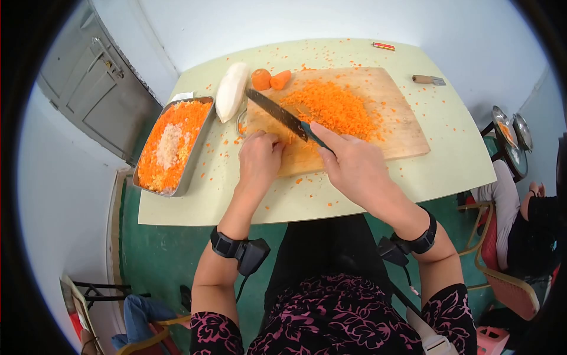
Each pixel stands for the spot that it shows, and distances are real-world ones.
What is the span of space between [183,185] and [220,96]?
0.704 ft

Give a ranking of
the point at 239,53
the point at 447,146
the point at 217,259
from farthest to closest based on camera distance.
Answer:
the point at 239,53
the point at 447,146
the point at 217,259

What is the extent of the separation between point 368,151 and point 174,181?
0.35m

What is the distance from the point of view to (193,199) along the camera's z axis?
0.33m

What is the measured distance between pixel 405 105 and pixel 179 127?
0.54 meters

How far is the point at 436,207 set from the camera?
3.214ft

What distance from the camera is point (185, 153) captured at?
13.07 inches

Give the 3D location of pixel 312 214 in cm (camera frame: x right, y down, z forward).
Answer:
(2.9, 6.0, 30.7)

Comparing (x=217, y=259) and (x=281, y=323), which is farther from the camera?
(x=217, y=259)

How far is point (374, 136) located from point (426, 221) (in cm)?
18.9

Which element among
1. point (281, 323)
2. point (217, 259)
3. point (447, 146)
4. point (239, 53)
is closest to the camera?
point (281, 323)

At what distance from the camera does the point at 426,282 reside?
0.699 ft

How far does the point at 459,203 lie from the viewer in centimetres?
94.1

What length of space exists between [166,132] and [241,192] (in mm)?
276

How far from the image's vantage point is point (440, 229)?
217 mm

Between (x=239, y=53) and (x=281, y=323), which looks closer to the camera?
(x=281, y=323)

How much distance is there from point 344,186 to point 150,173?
0.41 m

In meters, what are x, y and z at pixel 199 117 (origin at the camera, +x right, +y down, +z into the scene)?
(-0.224, -0.143, 0.365)

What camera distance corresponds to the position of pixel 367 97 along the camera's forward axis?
1.183ft

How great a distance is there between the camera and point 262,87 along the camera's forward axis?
1.267ft

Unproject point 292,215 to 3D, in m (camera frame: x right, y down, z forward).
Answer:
(-0.006, 0.063, 0.308)

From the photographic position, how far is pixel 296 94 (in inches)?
14.87

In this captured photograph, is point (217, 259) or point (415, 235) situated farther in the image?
point (217, 259)
